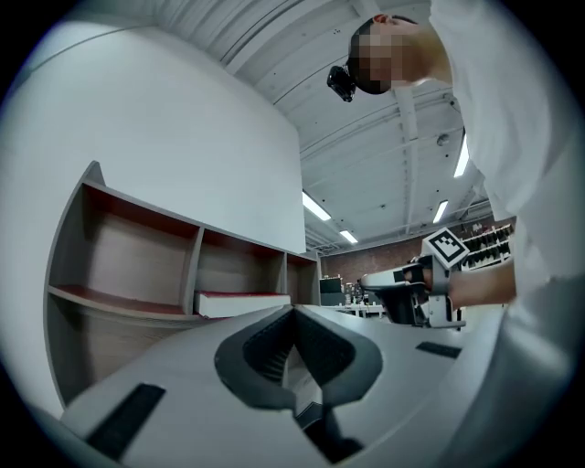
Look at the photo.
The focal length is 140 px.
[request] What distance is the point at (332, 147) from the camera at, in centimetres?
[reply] I'd estimate 174.7 cm.
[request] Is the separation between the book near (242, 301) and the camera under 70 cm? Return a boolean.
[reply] True
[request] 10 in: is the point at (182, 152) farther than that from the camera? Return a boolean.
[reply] True
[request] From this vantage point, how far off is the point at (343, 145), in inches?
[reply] Around 67.1 in.
